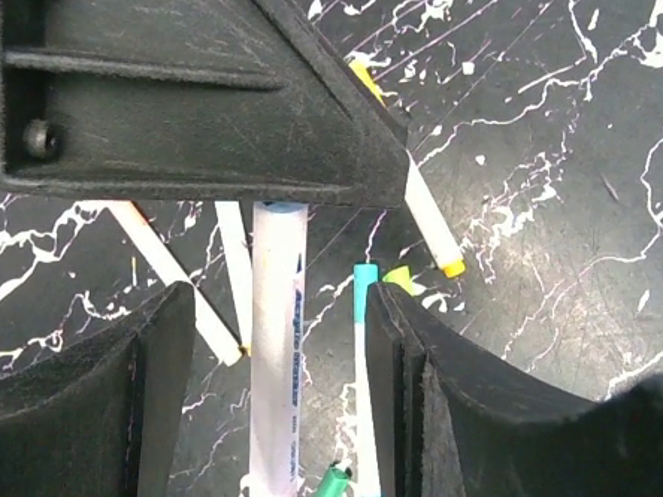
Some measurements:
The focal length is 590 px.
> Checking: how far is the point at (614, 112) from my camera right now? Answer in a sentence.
Along the camera's viewing axis, the point at (614, 112) is 288 mm out.
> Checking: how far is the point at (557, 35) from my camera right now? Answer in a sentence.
Along the camera's viewing axis, the point at (557, 35) is 294 mm out.
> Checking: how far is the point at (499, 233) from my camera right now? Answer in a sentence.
Along the camera's viewing axis, the point at (499, 233) is 298 mm out.
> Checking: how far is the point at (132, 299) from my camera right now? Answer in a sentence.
Along the camera's viewing axis, the point at (132, 299) is 337 mm out.
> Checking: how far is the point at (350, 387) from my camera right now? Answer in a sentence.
Along the camera's viewing axis, the point at (350, 387) is 310 mm out.
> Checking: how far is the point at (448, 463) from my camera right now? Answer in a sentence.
Along the camera's viewing axis, the point at (448, 463) is 72 mm out.
